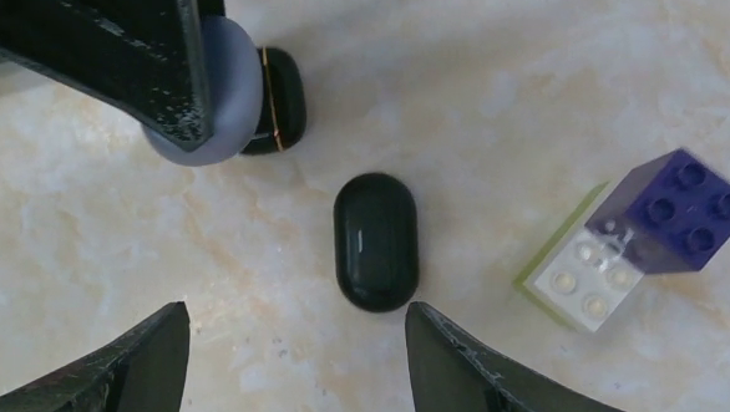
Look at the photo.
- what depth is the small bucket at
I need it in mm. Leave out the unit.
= Can't see any small bucket.
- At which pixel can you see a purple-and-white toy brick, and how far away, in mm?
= (644,238), 203 millimetres
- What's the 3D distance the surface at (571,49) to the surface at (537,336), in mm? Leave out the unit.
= 146
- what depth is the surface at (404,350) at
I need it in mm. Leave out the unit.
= 266
